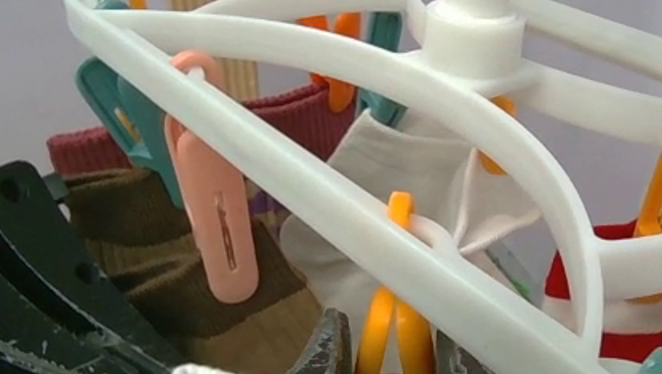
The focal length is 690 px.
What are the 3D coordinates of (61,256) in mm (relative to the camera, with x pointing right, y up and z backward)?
(-73, -20, -201)

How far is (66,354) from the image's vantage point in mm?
176

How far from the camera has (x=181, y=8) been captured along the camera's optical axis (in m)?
0.409

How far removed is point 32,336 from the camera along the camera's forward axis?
17.6 cm

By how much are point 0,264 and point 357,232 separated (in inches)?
4.60

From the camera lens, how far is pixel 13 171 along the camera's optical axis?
0.689 feet

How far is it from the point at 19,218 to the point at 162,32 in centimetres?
6.5

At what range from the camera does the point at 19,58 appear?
0.588 metres

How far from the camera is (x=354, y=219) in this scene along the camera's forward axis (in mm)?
129

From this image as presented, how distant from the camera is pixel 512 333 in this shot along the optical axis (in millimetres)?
109

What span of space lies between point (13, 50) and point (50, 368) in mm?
476

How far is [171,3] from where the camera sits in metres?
0.405

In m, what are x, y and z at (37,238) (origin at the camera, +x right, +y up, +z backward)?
(-0.080, -0.015, -0.201)

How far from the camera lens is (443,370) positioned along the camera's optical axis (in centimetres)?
11.3

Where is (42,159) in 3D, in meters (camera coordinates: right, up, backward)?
(-0.247, 0.023, -0.640)

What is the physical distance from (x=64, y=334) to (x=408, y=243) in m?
0.102

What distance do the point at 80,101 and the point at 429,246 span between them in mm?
559
